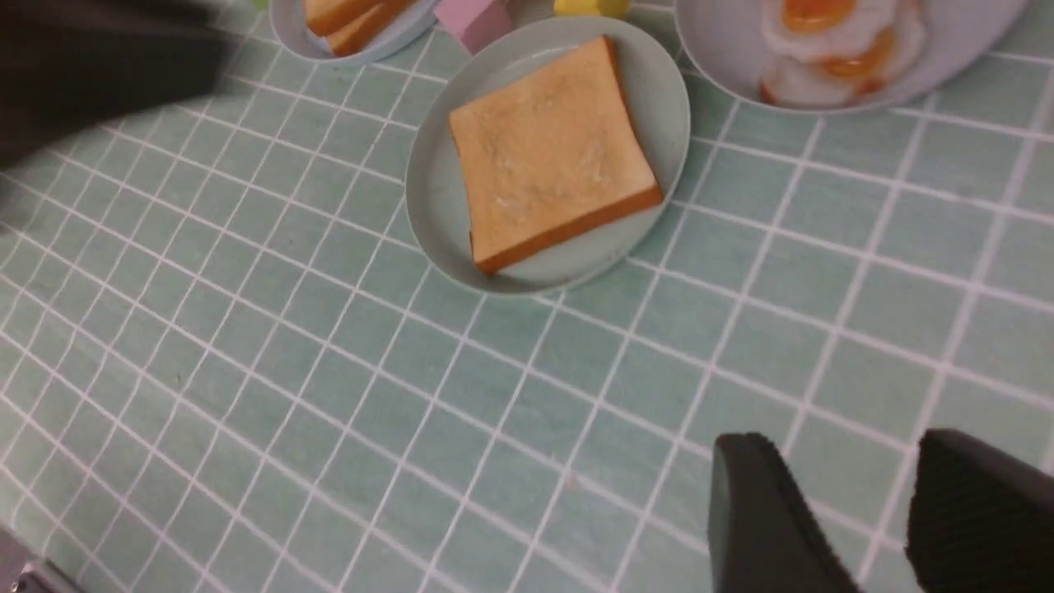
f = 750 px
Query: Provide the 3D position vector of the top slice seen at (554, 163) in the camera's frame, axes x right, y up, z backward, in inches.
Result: (0.3, 3.4, -17.3)
